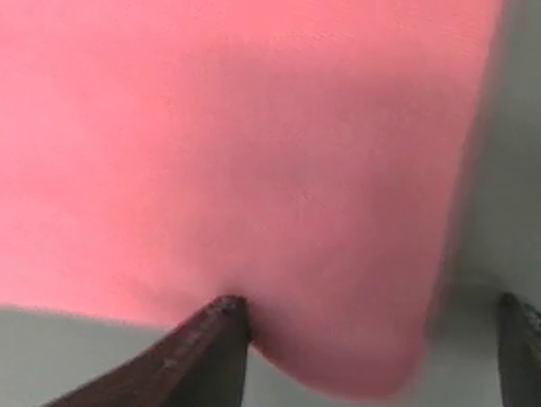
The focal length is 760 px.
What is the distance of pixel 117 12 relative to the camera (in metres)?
0.14

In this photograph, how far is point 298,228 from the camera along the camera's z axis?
147 mm

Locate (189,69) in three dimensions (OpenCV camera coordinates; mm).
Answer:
(-14, -24, 142)

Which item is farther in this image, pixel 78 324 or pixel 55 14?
pixel 78 324

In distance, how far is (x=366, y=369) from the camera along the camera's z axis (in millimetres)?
158

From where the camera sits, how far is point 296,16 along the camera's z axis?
0.436ft

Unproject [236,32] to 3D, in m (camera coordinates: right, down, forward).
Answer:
(-0.006, -0.030, 0.137)

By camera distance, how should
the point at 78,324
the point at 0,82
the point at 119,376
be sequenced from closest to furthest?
the point at 119,376
the point at 0,82
the point at 78,324

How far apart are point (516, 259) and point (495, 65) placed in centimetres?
3.8

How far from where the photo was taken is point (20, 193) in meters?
0.17

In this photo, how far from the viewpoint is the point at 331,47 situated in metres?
0.13

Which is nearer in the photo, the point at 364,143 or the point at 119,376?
the point at 119,376

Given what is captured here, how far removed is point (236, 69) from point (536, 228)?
64 millimetres

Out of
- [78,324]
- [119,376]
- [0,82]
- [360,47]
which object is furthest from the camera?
[78,324]

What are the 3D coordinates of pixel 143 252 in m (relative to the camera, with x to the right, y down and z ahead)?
(-0.026, 0.010, 0.160)

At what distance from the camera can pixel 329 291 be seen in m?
0.15

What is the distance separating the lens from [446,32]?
0.13 m

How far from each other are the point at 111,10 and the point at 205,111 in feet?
0.08

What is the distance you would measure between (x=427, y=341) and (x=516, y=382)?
29 mm

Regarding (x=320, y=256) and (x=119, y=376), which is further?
(x=320, y=256)

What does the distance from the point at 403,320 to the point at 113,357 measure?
8.1 centimetres

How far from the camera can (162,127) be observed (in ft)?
0.48

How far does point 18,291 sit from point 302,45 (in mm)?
89
